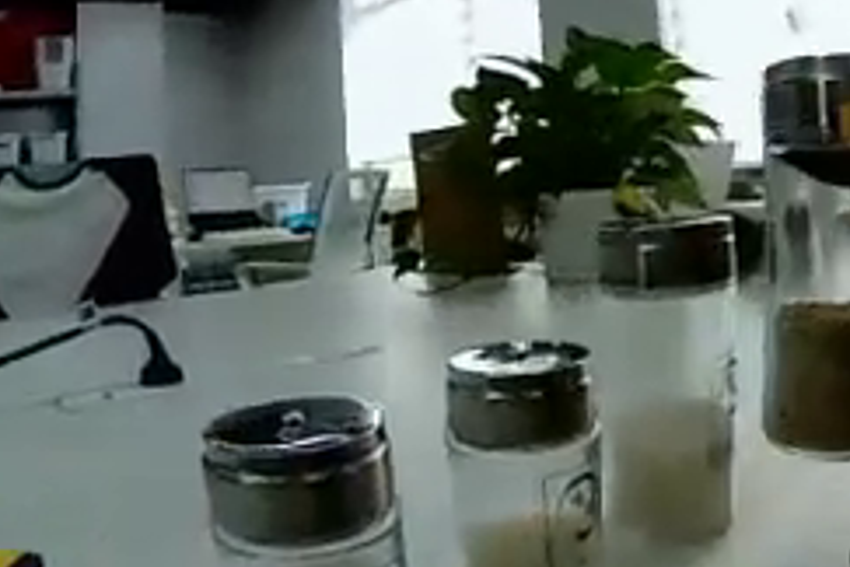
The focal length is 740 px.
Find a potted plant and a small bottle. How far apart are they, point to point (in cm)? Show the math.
Potted plant: pixel (582, 134), depth: about 100.6 cm
Small bottle: pixel (666, 274), depth: about 25.4 cm
Difference in the image plane: about 18.7 cm
Depth difference = 100.6 - 25.4 = 75.2 cm
Straight-line distance = sqrt(difference in the image plane^2 + depth difference^2) = sqrt(18.7^2 + 75.2^2) = 77.5 cm
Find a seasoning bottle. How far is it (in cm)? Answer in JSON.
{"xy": [302, 495], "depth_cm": 14.5}
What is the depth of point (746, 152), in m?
2.496
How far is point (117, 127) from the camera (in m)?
4.753
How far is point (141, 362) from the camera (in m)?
0.653
